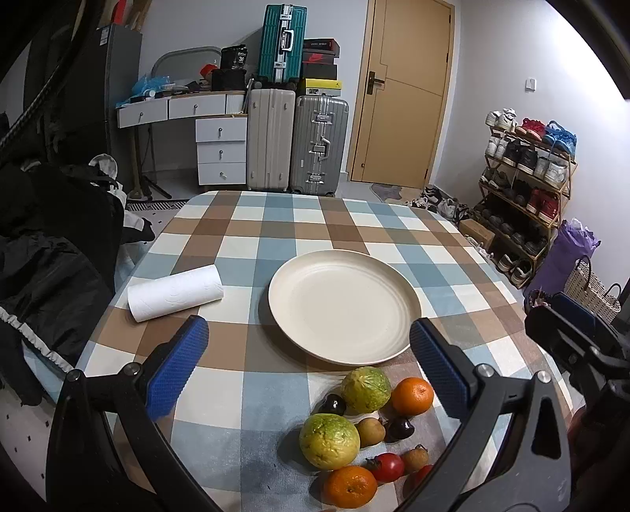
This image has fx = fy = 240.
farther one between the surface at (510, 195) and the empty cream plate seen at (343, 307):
The surface at (510, 195)
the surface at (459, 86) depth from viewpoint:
202 cm
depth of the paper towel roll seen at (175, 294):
27 cm
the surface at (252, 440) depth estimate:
17 cm
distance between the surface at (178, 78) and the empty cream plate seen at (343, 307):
237 cm
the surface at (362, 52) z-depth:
186 cm
